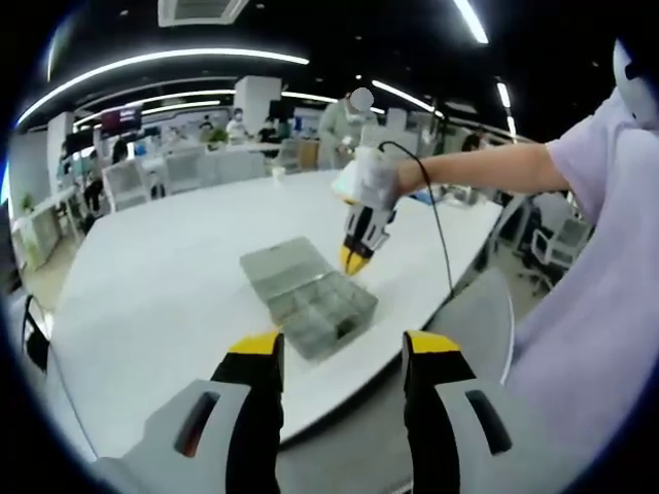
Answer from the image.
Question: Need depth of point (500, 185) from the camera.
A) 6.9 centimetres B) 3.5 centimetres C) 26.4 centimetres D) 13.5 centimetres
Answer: C

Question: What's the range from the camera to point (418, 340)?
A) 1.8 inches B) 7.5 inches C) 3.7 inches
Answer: C

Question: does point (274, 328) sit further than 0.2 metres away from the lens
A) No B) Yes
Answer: B

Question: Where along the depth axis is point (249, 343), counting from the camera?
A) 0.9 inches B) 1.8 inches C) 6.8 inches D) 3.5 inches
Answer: D

